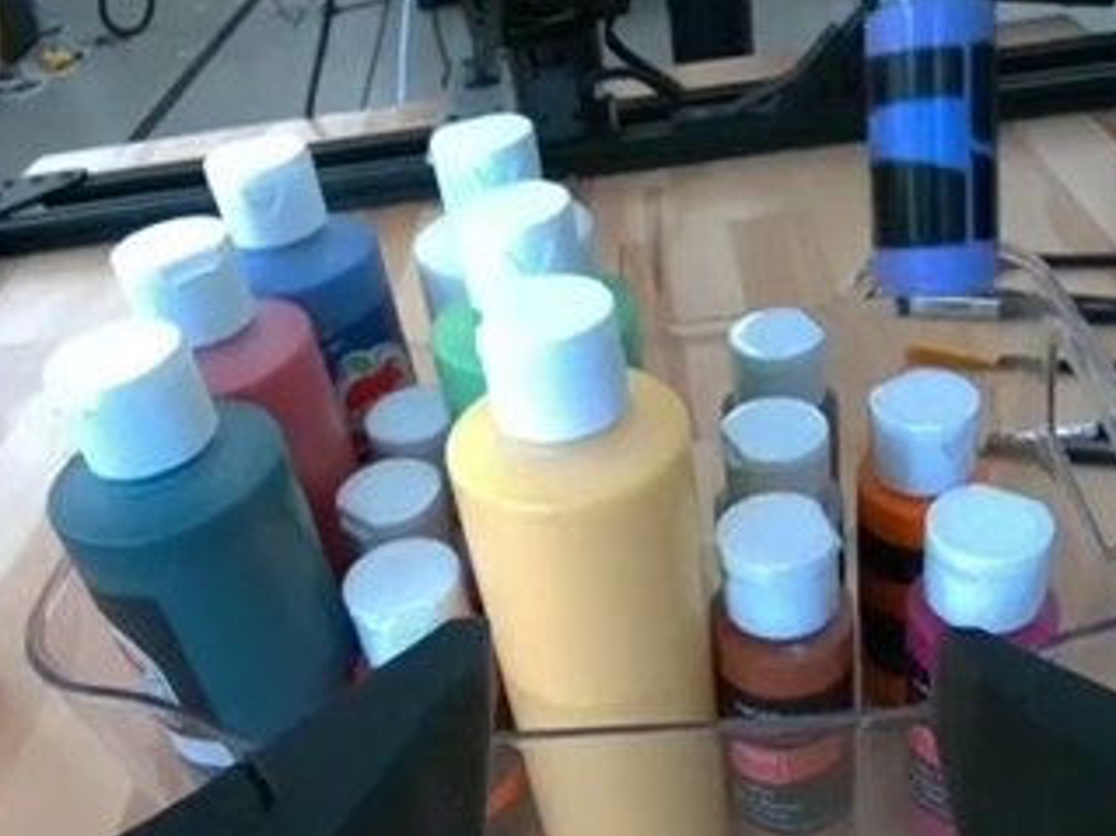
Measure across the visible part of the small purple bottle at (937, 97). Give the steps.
Actual size ~ 3.1 cm
Edge pixels: (869, 97), (991, 97)
Apparent size = 991 - 869 = 122 px
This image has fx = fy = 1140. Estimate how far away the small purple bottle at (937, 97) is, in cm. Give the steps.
Depth = focal length * actual size / apparent size = 1140 * 3.1 / 122 = 29.0 cm
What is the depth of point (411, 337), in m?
0.56
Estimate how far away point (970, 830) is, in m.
0.10
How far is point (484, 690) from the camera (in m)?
0.10
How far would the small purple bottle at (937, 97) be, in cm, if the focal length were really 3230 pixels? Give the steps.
Depth = focal length * actual size / apparent size = 3230 * 3.1 / 122 = 82.1 cm
